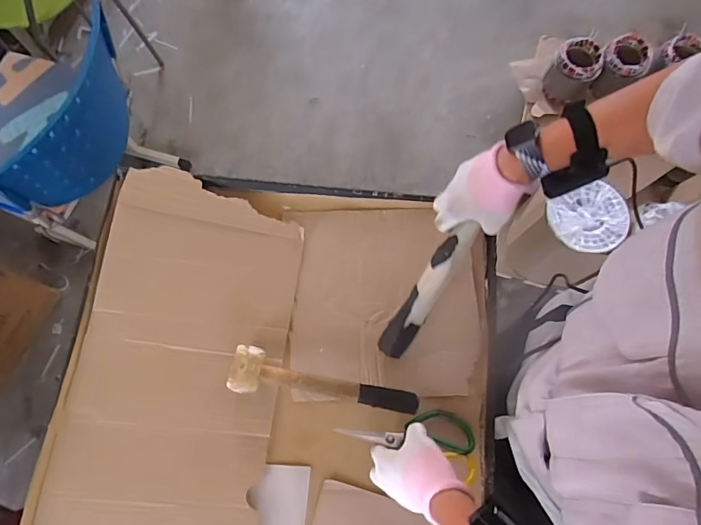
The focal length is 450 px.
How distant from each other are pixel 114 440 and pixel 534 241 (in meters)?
1.185

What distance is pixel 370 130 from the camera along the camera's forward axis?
1686 millimetres

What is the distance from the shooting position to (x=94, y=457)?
603 mm

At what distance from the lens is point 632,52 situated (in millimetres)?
1496

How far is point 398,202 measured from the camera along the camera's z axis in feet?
2.299

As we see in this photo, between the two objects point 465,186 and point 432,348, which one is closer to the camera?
point 465,186

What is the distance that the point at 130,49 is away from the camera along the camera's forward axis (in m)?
1.784

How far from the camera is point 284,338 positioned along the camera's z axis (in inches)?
25.91

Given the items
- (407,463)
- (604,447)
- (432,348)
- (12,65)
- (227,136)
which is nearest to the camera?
(604,447)

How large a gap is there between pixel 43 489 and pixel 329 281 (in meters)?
0.471

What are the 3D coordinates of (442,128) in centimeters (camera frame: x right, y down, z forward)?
(34.5, -50.7, 168.9)

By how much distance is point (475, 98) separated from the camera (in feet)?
5.760

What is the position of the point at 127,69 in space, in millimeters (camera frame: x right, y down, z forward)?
(-876, -759, 1759)

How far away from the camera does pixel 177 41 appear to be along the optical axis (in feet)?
5.878

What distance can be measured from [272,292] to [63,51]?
1.787 metres

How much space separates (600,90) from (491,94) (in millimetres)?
386

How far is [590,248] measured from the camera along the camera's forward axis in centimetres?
116.3

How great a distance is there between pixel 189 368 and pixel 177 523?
198 mm

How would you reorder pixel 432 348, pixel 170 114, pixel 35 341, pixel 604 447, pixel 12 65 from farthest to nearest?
pixel 170 114 → pixel 35 341 → pixel 12 65 → pixel 432 348 → pixel 604 447

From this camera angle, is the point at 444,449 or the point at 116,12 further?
the point at 116,12

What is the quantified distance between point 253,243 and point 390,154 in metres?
1.136

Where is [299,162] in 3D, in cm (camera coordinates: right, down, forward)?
(-19.0, -37.4, 166.8)
